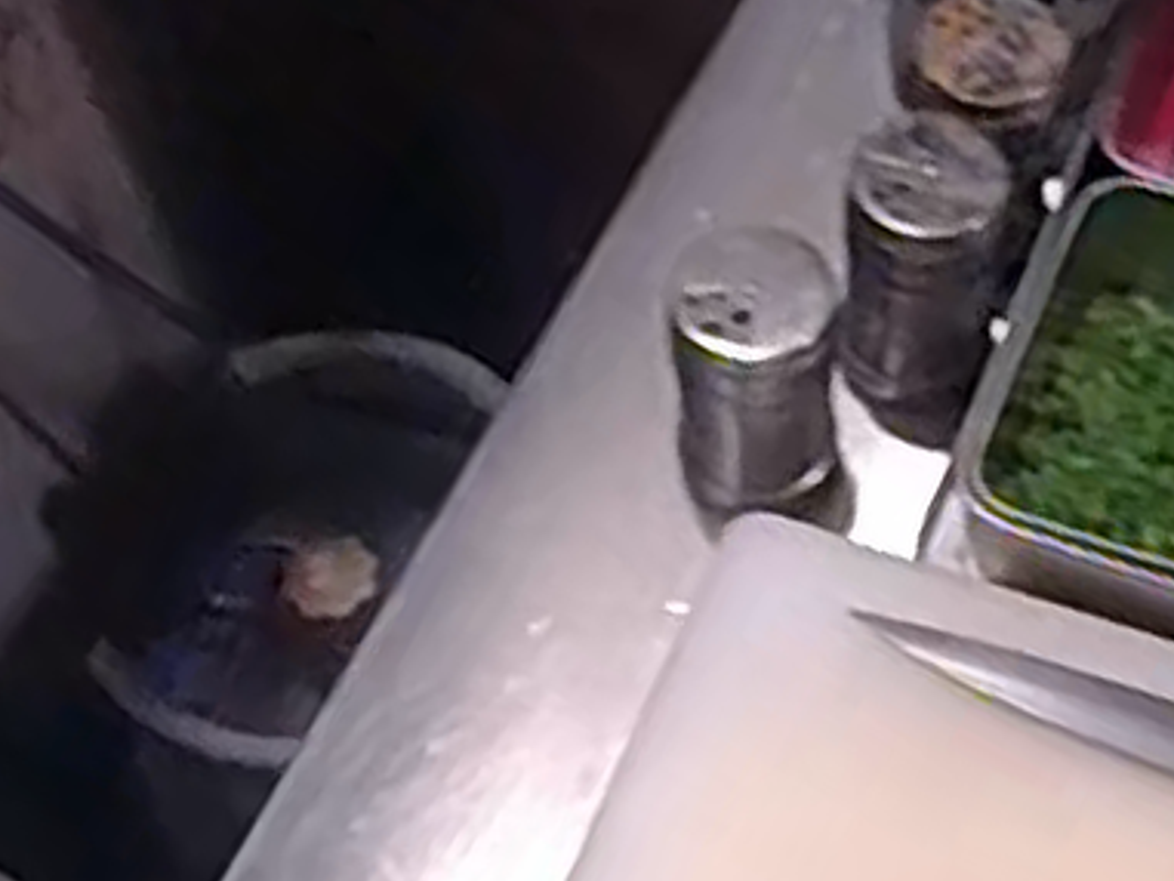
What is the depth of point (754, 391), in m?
0.584
